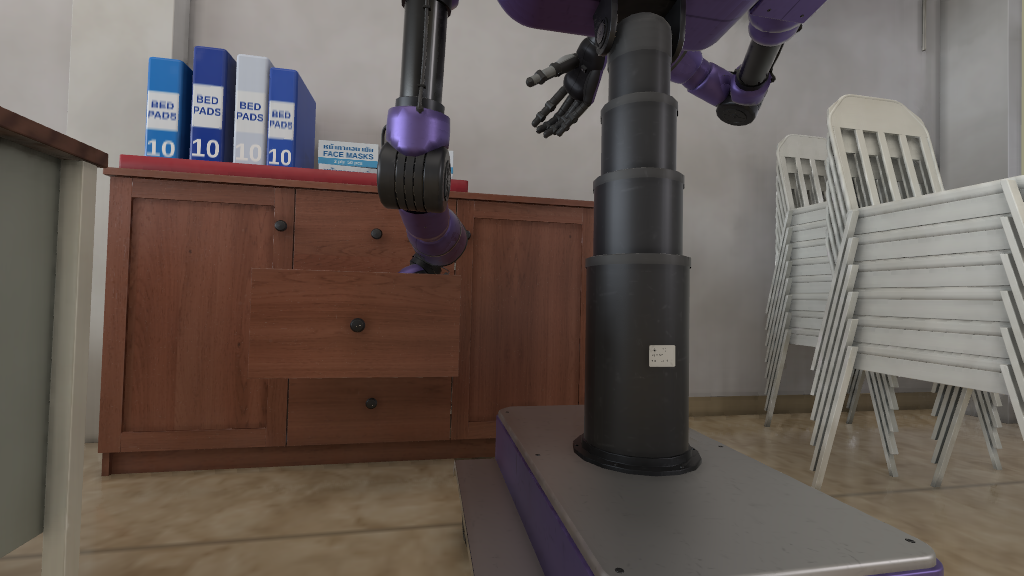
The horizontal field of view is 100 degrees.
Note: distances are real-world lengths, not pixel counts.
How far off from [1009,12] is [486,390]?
3.023 metres

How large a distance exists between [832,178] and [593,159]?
3.075ft

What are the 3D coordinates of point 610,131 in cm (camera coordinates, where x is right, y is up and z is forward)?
(16.3, 25.9, 71.3)

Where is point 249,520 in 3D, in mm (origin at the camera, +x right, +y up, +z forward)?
(-610, -541, 1001)

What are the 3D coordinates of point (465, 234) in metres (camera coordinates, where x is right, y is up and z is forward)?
(-0.119, 0.137, 1.103)

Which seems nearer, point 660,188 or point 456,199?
point 660,188

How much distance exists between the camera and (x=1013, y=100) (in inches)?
80.50

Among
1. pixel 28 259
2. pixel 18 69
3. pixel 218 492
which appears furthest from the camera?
pixel 18 69

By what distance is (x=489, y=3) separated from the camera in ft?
6.094

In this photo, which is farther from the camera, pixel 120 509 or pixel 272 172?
pixel 272 172

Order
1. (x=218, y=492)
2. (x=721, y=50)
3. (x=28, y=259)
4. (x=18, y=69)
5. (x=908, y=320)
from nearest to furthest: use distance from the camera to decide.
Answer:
(x=28, y=259) < (x=908, y=320) < (x=218, y=492) < (x=18, y=69) < (x=721, y=50)

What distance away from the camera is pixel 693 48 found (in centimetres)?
87.2

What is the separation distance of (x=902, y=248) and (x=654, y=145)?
0.782 m

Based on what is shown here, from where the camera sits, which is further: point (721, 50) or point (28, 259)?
point (721, 50)

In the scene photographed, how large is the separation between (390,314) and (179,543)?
0.637m

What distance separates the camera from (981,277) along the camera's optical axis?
2.845 ft

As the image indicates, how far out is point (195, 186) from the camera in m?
1.253

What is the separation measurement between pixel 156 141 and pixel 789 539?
5.729 ft

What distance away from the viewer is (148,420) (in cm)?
122.7

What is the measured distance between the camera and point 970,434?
5.992 feet

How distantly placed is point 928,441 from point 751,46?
1.731 metres

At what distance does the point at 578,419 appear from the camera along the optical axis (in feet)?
3.013

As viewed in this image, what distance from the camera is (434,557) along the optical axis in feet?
2.878
